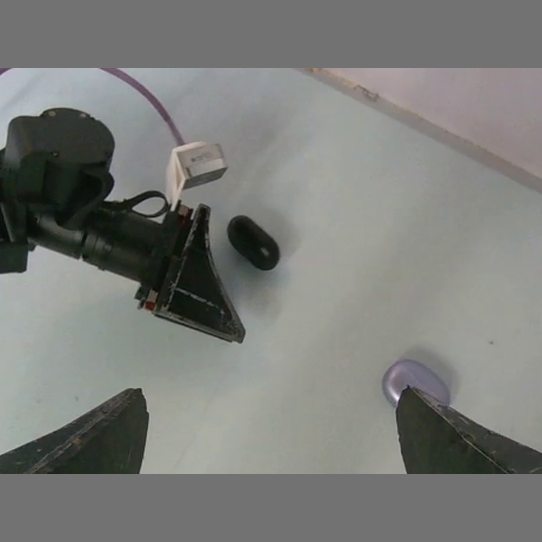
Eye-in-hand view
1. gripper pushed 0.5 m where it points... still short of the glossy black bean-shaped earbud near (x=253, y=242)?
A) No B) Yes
A)
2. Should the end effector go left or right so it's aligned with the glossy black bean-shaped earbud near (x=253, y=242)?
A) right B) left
B)
